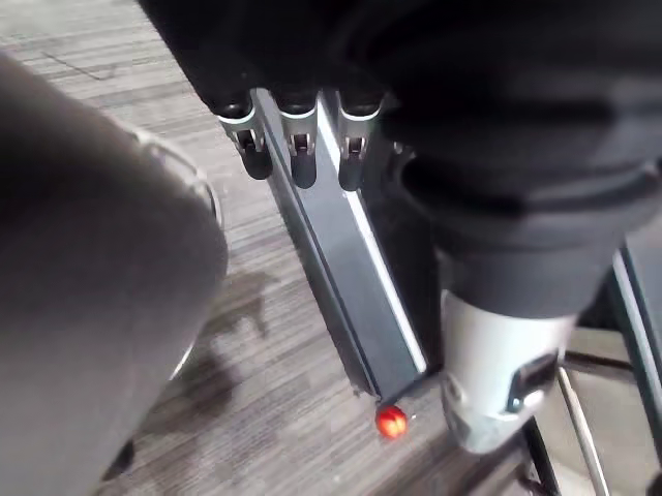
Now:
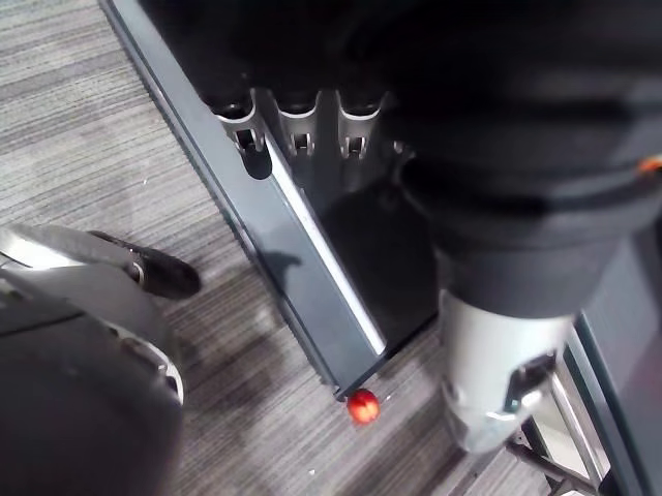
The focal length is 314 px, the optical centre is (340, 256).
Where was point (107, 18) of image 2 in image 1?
hidden
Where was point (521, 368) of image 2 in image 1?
on the gripper
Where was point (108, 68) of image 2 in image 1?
hidden
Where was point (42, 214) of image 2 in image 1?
hidden
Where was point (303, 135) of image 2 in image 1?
on the gripper
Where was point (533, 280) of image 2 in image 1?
on the gripper
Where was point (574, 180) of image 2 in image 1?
on the gripper
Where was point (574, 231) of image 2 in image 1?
on the gripper
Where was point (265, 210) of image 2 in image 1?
[335, 228]
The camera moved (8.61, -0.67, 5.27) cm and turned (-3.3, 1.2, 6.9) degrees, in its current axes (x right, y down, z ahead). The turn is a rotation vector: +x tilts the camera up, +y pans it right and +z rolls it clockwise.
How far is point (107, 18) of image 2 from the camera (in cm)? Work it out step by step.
Match in image 1: hidden, so can't triangulate
Depth by eye ≈ 53.7 cm
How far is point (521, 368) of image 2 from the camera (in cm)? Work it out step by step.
Match in image 1: it moves with the camera, so can't triangulate
Depth by eye ≈ 8.6 cm
